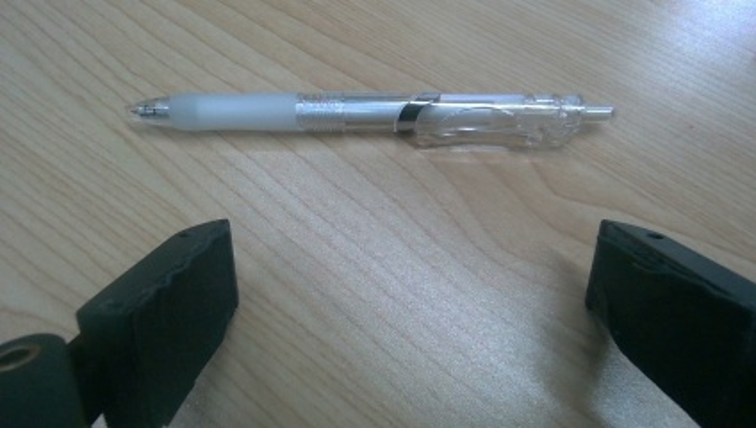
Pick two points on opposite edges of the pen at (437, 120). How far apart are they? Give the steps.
True size ≈ 14.4 cm
Edge pixels: (138, 120), (607, 120)
Size in the image = 607 − 138 = 469 px
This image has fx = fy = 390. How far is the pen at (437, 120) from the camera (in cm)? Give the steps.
Depth = focal length × true size / size in the image = 390 × 14.4 / 469 = 12.0 cm
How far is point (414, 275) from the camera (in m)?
0.10
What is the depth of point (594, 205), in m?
0.11
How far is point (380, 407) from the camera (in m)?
0.09
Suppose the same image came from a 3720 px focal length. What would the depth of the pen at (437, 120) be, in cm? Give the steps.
Depth = focal length × true size / size in the image = 3720 × 14.4 / 469 = 114.2 cm
